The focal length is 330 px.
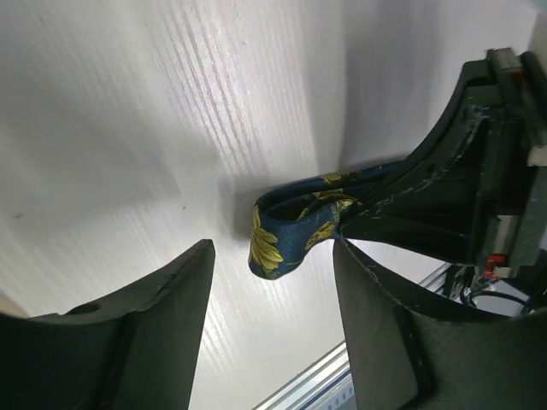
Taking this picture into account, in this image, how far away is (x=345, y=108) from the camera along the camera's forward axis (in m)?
0.195

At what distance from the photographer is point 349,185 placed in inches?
8.62

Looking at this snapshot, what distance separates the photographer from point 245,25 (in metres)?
0.144

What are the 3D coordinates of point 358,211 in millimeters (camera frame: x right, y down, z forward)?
(51, 5, 213)

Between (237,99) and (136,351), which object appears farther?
(237,99)

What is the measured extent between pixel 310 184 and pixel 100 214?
0.380 feet

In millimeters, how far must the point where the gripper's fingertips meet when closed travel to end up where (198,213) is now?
48

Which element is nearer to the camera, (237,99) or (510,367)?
(510,367)

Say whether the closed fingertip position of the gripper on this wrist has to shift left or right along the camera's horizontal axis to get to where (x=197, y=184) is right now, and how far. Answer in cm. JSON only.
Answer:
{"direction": "left", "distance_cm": 3.9}

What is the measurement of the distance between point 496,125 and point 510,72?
0.026 m

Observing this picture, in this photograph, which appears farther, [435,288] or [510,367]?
[435,288]

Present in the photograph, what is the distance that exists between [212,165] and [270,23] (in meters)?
0.070

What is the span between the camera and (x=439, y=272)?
400 millimetres

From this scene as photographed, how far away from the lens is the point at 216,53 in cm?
14.3

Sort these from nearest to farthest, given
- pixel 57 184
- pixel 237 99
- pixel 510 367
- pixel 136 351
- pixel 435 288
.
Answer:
pixel 510 367 → pixel 136 351 → pixel 57 184 → pixel 237 99 → pixel 435 288

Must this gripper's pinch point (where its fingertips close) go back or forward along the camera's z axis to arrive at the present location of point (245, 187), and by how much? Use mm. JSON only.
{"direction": "forward", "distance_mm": 33}

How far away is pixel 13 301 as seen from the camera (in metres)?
0.143

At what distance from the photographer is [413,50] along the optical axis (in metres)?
0.204

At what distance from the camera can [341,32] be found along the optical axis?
172mm

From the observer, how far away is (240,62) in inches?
5.93

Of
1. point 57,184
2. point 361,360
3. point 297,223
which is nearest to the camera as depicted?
point 361,360

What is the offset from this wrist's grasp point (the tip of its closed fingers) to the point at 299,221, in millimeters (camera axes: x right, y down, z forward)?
(13, -8, 35)

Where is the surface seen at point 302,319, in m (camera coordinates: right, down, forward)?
(0.020, 0.097, 0.280)

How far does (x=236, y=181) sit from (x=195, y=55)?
64 millimetres

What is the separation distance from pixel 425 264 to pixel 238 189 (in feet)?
0.896

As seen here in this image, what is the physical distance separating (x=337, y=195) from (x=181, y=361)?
14.0cm

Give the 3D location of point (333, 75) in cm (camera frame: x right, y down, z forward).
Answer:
(3.0, -6.9, 18.0)
